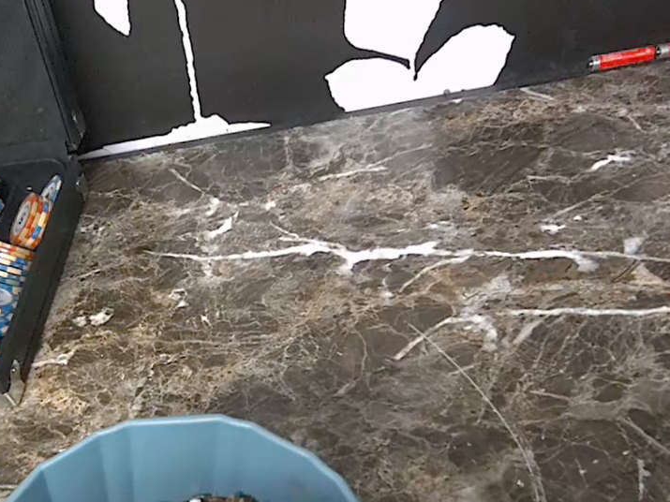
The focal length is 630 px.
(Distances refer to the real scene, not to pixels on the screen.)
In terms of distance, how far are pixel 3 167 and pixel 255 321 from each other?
9.41 inches

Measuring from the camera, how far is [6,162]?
0.456 m

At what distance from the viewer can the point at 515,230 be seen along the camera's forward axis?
42.3 cm

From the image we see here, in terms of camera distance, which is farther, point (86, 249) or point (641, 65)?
point (641, 65)

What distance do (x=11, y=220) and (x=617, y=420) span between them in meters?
0.384

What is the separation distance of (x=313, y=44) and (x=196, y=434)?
1.233 ft

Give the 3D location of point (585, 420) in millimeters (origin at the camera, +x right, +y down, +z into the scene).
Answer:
(116, 79, 334)

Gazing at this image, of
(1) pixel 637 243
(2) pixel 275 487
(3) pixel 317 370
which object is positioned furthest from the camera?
(1) pixel 637 243

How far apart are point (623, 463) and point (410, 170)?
22.2cm

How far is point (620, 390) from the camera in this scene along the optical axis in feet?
1.130

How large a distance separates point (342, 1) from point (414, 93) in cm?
9.6

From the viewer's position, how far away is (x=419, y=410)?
339 mm

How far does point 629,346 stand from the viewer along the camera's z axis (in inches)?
14.26

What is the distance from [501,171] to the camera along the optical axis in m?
0.462

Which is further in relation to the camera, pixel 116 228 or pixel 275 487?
pixel 116 228

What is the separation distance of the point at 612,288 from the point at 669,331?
3.4 centimetres

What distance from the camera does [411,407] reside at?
34.1 cm

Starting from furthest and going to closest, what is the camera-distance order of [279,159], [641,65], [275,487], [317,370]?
[641,65]
[279,159]
[317,370]
[275,487]

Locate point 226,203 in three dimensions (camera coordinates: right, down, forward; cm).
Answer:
(-8.2, -3.1, 46.1)

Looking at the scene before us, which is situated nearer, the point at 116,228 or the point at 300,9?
the point at 116,228

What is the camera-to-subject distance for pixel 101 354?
372mm

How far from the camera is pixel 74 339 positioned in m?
0.381

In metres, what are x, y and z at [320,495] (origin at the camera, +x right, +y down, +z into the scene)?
(-0.005, 0.069, 0.187)
